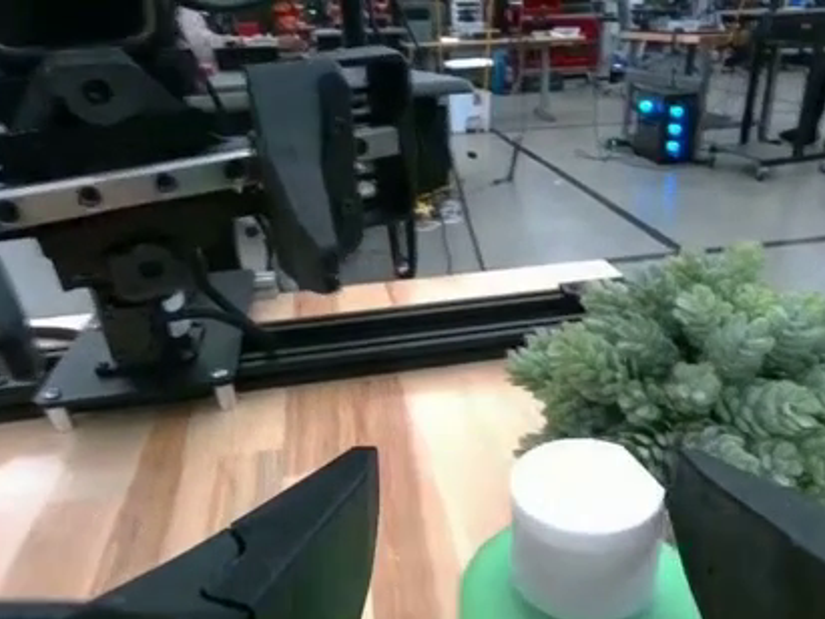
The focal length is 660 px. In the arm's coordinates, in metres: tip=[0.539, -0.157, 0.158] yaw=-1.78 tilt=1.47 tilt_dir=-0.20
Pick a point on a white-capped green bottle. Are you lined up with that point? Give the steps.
White-capped green bottle: at (587, 573)
Going straight down, the gripper lands at: (528, 502)
Gap right in the picture ≈ 0.010 m
Gap up in the picture ≈ -0.007 m
Picture right, in the arm's axes = (cos(yaw), sin(yaw)) = (cos(-1.78), sin(-1.78)) = (-0.208, -0.978)
Picture up, in the arm's axes = (-sin(yaw), cos(yaw)) = (0.978, -0.208)
Move = gap right · picture right + gap up · picture up = 0.010 · (-0.208, -0.978) + (-0.007) · (0.978, -0.208) = (-0.009, -0.008) m
Goal = tip + move = (0.539, -0.157) + (-0.009, -0.008) = (0.530, -0.165) m
Length of the move = √((-0.009)² + (-0.008)²) = 0.012 m
Lined up (within 0.02 m)? 0.012 < 0.02, so yes
